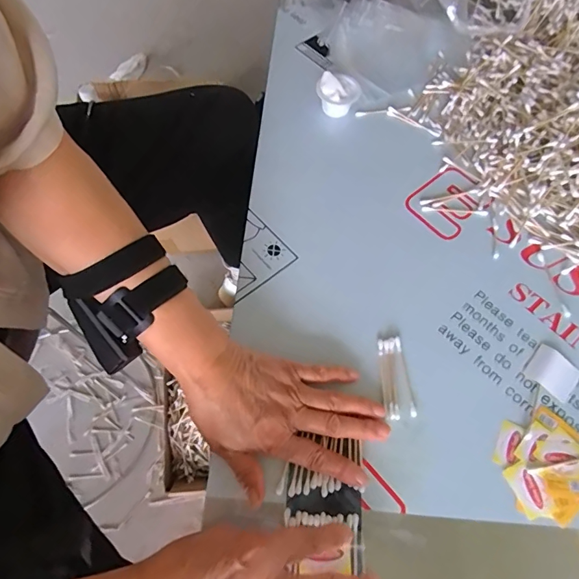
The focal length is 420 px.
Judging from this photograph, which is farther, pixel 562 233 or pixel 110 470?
pixel 110 470

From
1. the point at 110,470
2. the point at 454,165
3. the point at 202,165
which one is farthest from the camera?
the point at 110,470

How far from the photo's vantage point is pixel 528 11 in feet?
1.907

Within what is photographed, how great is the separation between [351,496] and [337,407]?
0.233 ft

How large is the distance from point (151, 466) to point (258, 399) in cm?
53.4

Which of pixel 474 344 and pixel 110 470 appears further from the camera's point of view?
pixel 110 470

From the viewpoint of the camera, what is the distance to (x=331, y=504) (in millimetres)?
340

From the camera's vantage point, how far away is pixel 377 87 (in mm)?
560

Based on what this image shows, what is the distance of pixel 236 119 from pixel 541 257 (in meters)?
0.388

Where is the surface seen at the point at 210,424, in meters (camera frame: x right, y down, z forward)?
(-0.062, 0.106, 0.332)

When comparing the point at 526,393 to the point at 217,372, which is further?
the point at 526,393

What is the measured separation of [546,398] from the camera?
1.260 ft

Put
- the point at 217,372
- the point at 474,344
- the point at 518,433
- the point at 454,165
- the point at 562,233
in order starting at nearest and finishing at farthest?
1. the point at 217,372
2. the point at 518,433
3. the point at 474,344
4. the point at 562,233
5. the point at 454,165

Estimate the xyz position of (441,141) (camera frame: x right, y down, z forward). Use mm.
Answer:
(188, -182, 521)

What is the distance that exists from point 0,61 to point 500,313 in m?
0.441

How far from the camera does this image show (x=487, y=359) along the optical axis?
15.80 inches

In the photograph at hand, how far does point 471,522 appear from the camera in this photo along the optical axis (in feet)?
1.109

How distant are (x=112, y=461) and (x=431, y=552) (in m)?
0.618

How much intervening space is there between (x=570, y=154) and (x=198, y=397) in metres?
0.455

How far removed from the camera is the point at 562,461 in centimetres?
35.7

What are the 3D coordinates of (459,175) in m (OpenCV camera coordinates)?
(0.202, -0.135, 0.500)

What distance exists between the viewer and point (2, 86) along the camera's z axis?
238mm

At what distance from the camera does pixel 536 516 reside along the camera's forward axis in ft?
1.113
